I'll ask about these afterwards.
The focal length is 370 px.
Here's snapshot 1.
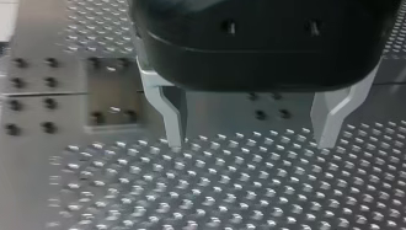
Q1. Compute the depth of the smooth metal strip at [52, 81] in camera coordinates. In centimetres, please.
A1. Approx. 39 cm.

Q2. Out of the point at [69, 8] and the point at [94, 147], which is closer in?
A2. The point at [94, 147].

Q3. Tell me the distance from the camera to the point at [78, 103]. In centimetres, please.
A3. Approx. 37 cm.

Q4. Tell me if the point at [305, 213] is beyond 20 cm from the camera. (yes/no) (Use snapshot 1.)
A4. Yes.

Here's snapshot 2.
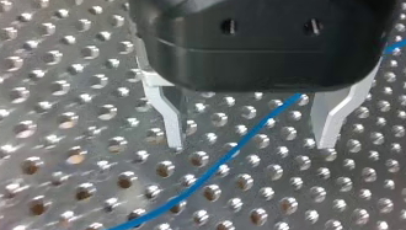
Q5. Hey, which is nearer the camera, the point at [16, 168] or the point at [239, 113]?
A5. The point at [16, 168].

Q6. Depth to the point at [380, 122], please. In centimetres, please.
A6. Approx. 25 cm.

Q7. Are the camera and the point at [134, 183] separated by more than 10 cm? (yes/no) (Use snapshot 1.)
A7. Yes.

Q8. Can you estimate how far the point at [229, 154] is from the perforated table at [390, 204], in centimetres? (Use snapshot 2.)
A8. Approx. 10 cm.

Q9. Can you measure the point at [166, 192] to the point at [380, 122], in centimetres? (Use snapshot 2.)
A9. Approx. 15 cm.

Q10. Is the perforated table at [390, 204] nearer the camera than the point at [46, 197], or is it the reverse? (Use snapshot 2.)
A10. The point at [46, 197].

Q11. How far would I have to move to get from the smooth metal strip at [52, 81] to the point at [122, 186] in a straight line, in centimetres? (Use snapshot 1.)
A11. Approx. 14 cm.

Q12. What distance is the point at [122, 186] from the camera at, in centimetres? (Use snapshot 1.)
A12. Approx. 32 cm.

